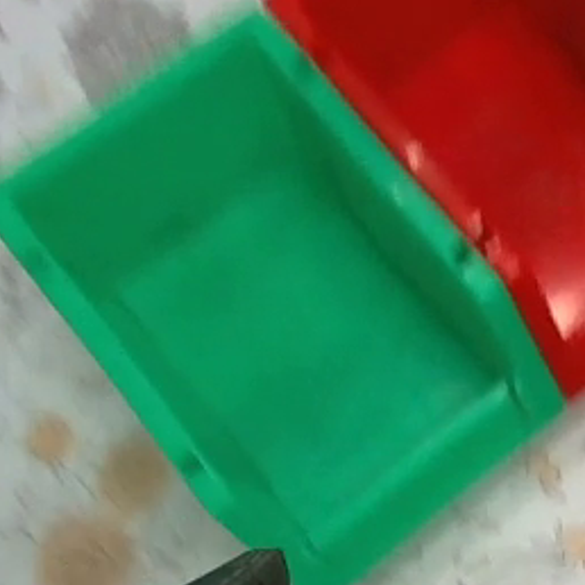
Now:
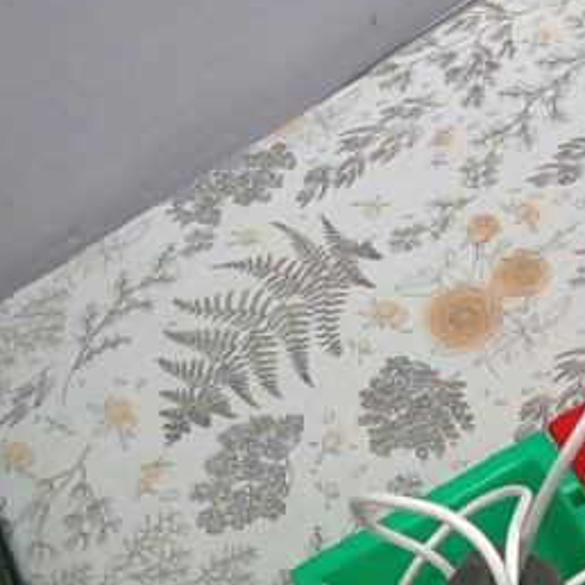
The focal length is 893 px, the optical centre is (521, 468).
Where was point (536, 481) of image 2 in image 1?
[258, 63]
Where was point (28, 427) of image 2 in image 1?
out of view
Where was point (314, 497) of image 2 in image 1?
hidden
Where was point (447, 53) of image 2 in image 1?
out of view
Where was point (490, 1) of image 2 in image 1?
out of view
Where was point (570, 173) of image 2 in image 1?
out of view
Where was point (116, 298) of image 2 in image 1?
out of view
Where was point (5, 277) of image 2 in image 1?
out of view
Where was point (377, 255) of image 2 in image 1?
out of view
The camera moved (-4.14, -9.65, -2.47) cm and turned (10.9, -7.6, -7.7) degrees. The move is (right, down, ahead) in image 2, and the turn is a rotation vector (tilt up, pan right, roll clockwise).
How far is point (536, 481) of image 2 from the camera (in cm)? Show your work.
Match in image 1: (258, 63)
Lens distortion: small
Without the rotation = (258, 63) rotated by (-10.9, 7.6, 7.7) degrees = (435, 240)
Parallax in y = 240 - 481 = -241 px
Pixels from centre = 240 - 468 = -228 px
Depth = (focal length · move down - pixels from centre · move ahead) / parallax = (893 · (-9.65) - (-228) · (-2.47)) / (-241) = (-8617.45 - 563.16) / (-241) = -9180.61 / (-241) = 38.1 cm
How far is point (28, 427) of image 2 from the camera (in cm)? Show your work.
Match in image 1: out of view, so can't triangulate
Depth by eye ≈ 48.0 cm
